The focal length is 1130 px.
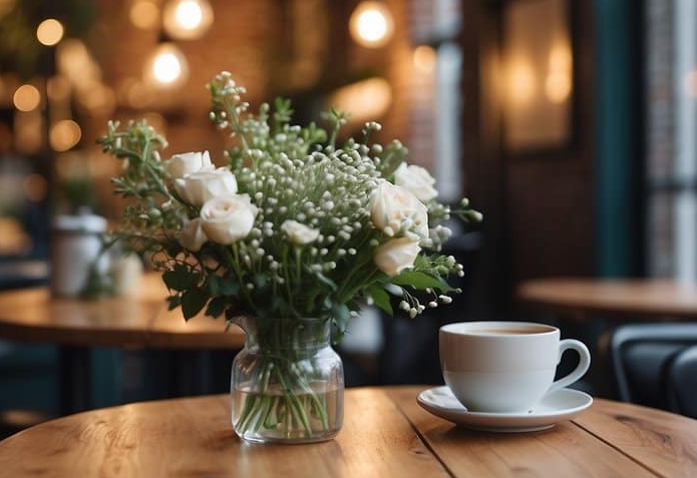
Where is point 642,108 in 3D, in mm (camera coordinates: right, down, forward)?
(1069, -475, 4122)

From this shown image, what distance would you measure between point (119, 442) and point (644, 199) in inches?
125

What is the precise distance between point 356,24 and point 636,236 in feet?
5.20

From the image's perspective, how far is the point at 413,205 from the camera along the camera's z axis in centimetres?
125

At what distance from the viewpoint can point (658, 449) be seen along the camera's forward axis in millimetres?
1235

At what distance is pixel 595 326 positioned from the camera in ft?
12.0

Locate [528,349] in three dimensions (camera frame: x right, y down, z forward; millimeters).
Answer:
(200, 123, 1263)

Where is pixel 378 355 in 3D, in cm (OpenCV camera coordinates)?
(8, 32, 316)

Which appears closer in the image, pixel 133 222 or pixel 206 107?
pixel 133 222

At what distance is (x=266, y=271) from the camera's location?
48.4 inches

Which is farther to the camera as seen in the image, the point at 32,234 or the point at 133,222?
the point at 32,234

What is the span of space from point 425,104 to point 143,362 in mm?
2713

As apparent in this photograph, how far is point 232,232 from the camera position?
1177mm

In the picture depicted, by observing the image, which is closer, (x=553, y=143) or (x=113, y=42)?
(x=553, y=143)

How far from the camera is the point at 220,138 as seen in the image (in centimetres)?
843

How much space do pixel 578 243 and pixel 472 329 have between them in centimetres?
310

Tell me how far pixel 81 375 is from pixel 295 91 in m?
4.50

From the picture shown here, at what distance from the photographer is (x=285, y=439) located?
1269 millimetres

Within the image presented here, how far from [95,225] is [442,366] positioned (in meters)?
1.46

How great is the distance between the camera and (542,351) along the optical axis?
1272 mm

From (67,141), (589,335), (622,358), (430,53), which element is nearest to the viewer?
(622,358)

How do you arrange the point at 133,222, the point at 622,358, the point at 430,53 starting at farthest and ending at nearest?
1. the point at 430,53
2. the point at 622,358
3. the point at 133,222

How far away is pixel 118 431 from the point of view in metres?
1.33
